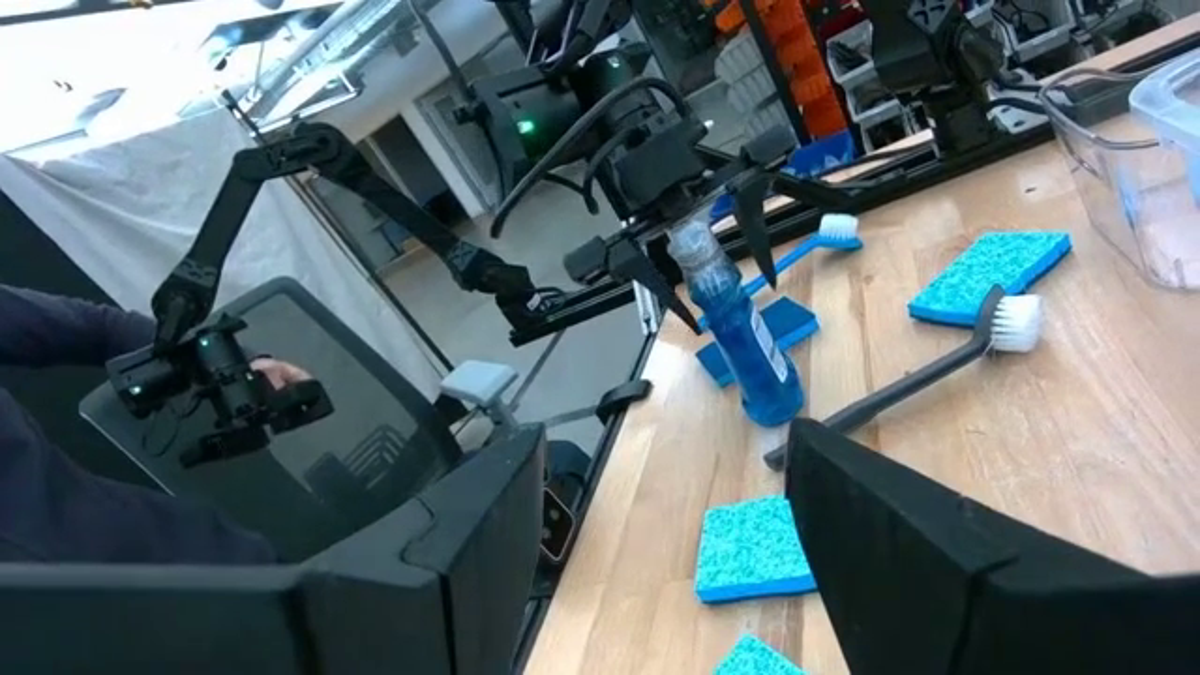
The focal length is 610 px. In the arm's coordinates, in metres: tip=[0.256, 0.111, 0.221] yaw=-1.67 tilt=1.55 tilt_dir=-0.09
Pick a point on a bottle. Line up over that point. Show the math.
Bottle: pixel (760, 364)
Where the gripper would land: below the image
Offset right in the image ≈ 0.024 m
Offset up in the image ≈ 0.312 m
Image right, in the arm's axes = (cos(yaw), sin(yaw)) = (cos(-1.67), sin(-1.67)) = (-0.099, -0.995)
Image up, in the arm's axes = (-sin(yaw), cos(yaw)) = (0.995, -0.099)
Move = offset right × image right + offset up × image up = 0.024 × (-0.099, -0.995) + 0.312 × (0.995, -0.099) = (0.308, -0.055) m
Target = tip + move = (0.256, 0.111) + (0.308, -0.055) = (0.564, 0.056) m
Length of the move = √(0.308² + (-0.055)²) = 0.313 m
Lined up before the move (within 0.02 m)? 0.313 ≥ 0.02, so no
